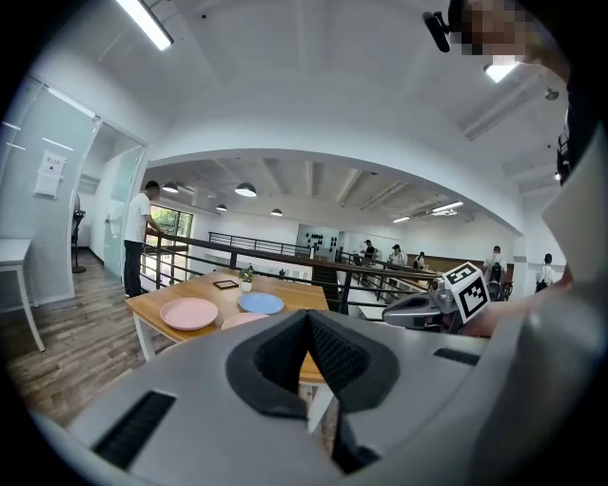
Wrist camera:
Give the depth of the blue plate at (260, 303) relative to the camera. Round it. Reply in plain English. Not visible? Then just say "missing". It's about 0.8 m away.
